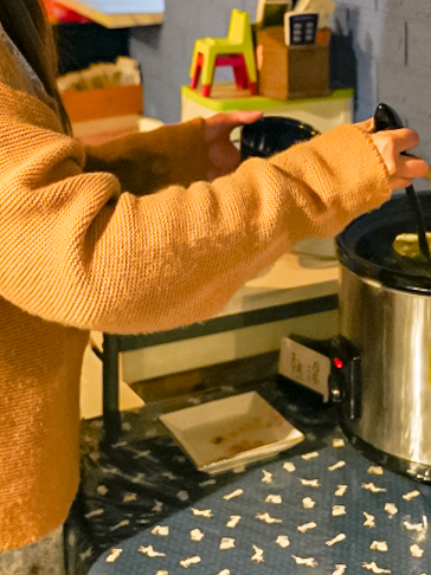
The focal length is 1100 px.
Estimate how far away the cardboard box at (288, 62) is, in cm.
226.4
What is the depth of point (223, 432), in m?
1.528
